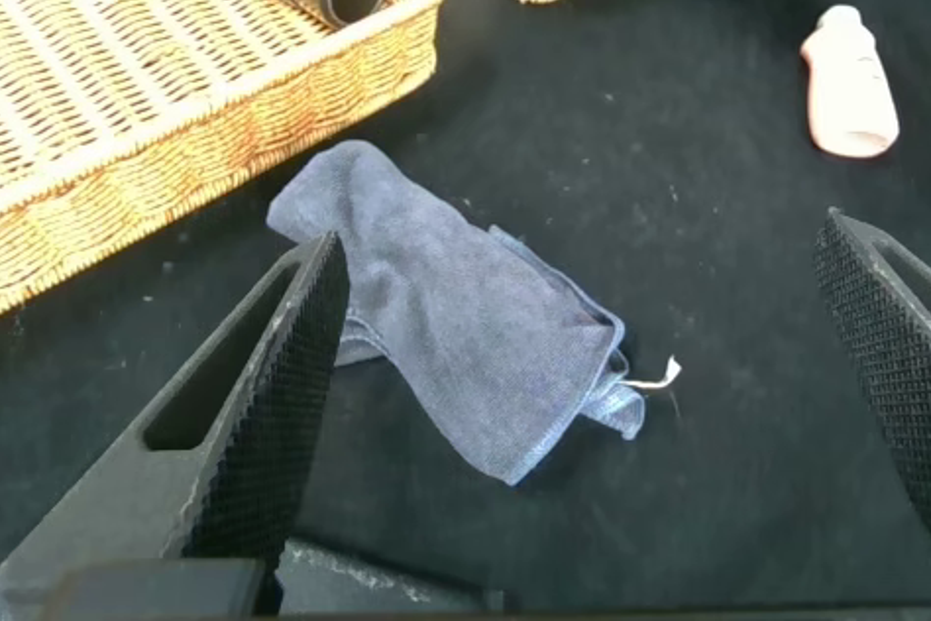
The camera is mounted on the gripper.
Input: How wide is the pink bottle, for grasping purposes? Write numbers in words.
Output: five centimetres
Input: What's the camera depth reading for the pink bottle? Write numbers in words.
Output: thirty-nine centimetres
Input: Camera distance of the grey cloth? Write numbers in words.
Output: twenty-seven centimetres
